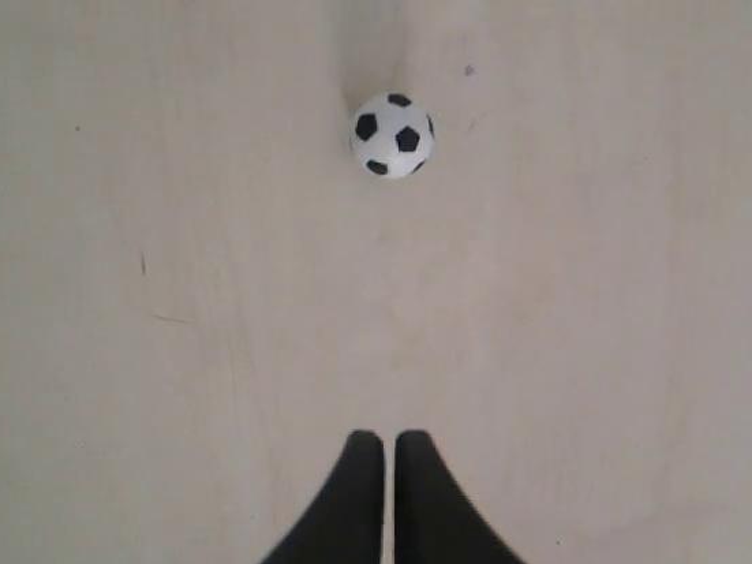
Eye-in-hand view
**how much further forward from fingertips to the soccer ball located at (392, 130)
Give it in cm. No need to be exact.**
17

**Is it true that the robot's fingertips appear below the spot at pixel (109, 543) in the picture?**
no

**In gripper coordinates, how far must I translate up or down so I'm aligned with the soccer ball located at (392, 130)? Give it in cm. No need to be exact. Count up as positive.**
4

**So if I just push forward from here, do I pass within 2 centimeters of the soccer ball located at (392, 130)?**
no

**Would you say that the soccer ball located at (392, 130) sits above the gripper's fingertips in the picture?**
yes

